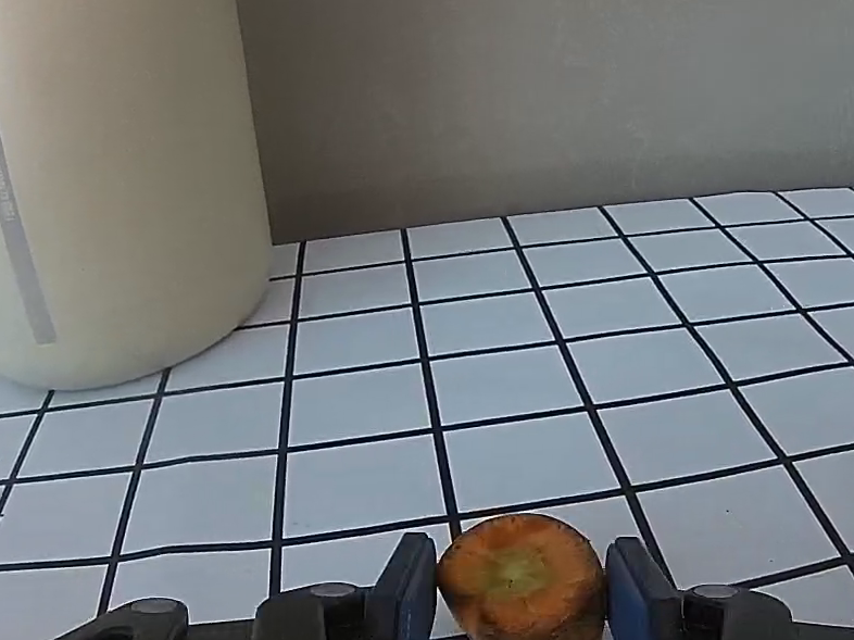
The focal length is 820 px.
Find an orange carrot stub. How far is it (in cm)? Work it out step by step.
Location: (520, 578)
Opposite edges: (467, 635), (599, 563)
Apparent span = √((599 - 467)² + (635 - 563)²) = 150 px
Physical span ≈ 2.7 cm
Distance from the camera = focal length × physical span / apparent span = 820 × 2.7 / 150 = 14.8 cm
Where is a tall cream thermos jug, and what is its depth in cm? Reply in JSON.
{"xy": [74, 68], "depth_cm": 21.0}
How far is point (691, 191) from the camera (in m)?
0.415
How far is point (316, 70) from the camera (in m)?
0.351
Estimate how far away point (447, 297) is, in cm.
31.0
